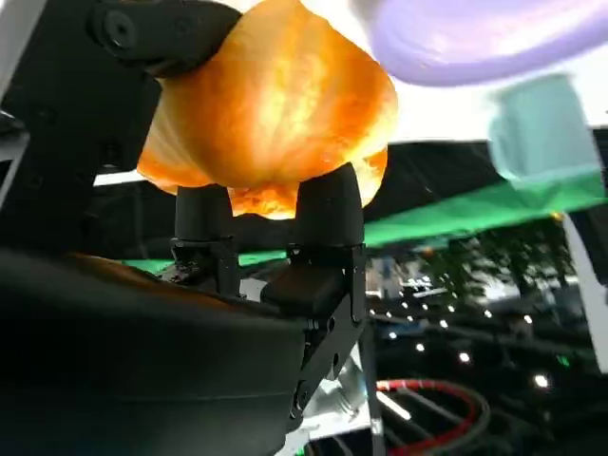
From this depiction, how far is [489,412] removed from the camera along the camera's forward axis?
3.464 m

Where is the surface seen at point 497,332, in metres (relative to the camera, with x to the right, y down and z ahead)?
(2.279, 1.192, 4.365)

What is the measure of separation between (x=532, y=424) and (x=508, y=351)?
116.8 cm

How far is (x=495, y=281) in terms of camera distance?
412.7 cm

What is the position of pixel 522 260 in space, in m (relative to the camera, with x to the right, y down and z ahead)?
(2.361, 0.319, 3.991)

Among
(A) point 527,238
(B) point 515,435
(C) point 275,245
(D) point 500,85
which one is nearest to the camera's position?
(D) point 500,85

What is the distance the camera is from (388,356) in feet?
15.560

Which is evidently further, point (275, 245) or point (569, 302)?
point (569, 302)

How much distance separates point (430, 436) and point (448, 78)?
12.452 feet

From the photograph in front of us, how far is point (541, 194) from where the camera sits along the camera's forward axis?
927 mm

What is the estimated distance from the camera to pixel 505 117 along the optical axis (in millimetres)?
373

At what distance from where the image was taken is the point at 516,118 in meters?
0.366

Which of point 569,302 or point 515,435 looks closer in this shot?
point 515,435

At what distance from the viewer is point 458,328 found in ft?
14.825

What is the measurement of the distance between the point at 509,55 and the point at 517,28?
0.024 metres

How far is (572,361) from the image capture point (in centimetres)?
395.7

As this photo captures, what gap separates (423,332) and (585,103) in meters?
4.606
